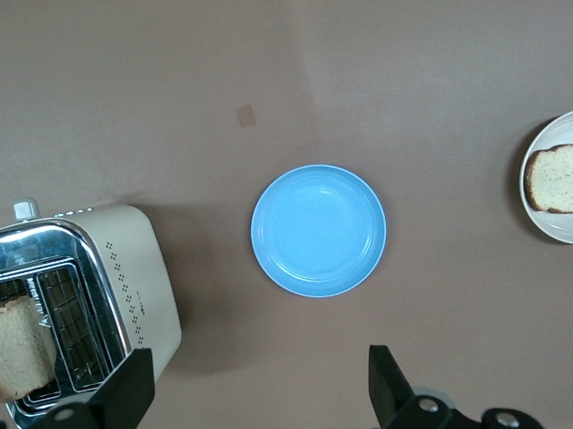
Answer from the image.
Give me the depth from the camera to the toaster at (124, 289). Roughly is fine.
42 centimeters.
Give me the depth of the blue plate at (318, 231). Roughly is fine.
55 centimeters.
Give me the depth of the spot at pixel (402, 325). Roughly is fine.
57 centimeters.
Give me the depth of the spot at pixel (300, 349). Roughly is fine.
58 centimeters.
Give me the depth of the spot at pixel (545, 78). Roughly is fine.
53 centimeters.
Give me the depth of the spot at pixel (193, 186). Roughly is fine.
55 centimeters.
